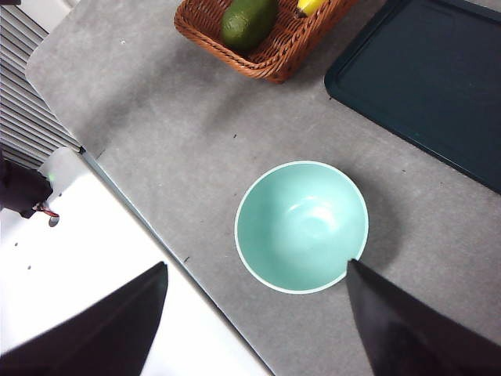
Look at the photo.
| TCP to the teal bowl at <300, 228> along tool axis (cm) | 21.8 |
| the teal bowl at <300, 228> lateral position vs fingertips (cm) | right: 4.5 |
